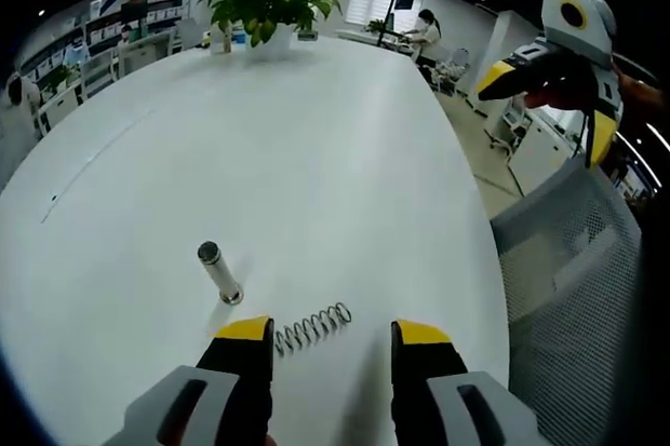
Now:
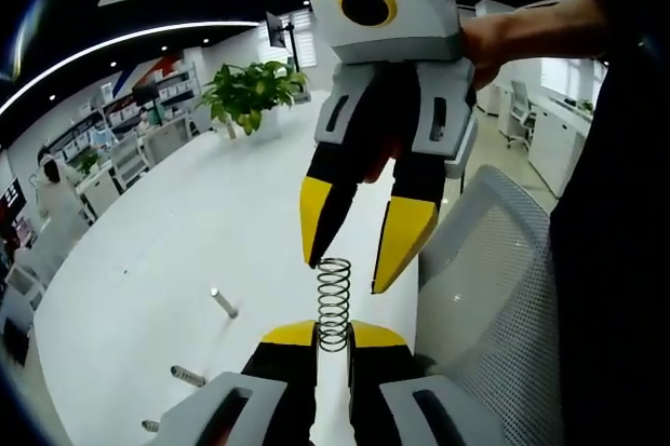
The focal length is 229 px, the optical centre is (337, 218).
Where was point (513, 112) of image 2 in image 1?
[506, 117]
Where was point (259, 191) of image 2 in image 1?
[266, 103]
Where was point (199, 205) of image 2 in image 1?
[173, 110]
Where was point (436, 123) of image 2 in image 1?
moved
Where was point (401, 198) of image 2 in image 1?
moved
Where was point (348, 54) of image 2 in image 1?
moved
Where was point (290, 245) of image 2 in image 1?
[328, 179]
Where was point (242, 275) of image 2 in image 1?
[244, 218]
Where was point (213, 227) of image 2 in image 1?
[192, 136]
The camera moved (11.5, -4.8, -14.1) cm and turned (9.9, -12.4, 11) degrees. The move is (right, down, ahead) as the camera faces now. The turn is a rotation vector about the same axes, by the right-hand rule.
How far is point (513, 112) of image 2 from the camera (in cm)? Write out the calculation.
Match in image 1: (506, 117)
Lens distortion: too large to triangulate
Depth: about 210.9 cm
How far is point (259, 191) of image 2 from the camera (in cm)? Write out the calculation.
Match in image 1: (266, 103)
Lens distortion: too large to triangulate
Depth: about 51.8 cm
